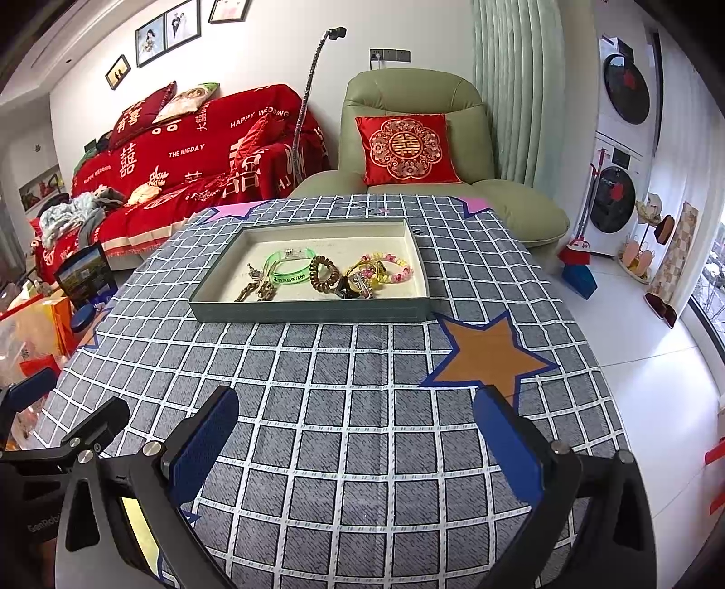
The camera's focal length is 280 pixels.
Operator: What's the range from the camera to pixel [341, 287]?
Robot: Somewhere near 0.348 m.
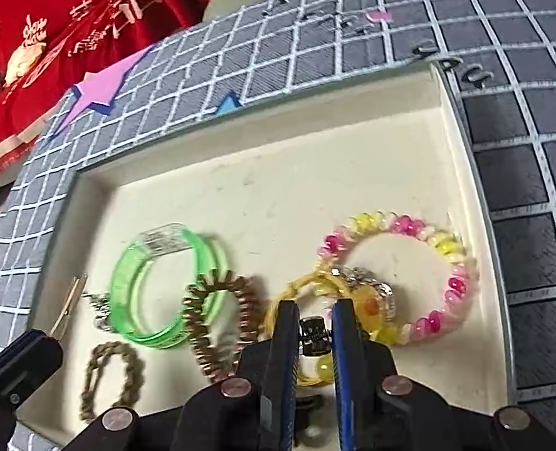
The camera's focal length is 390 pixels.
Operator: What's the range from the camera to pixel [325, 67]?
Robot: Somewhere near 0.271 m.
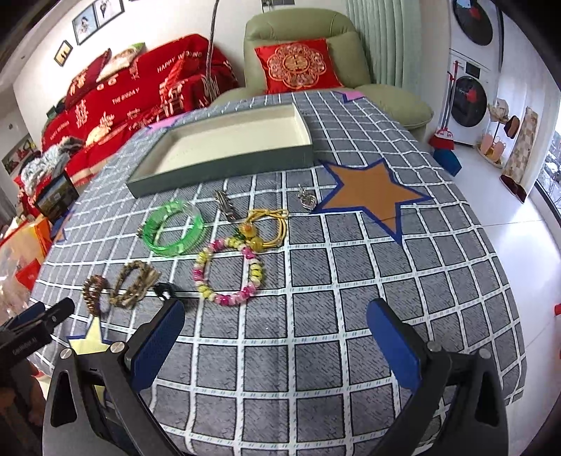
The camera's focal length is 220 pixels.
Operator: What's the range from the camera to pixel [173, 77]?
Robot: Somewhere near 0.871 m.
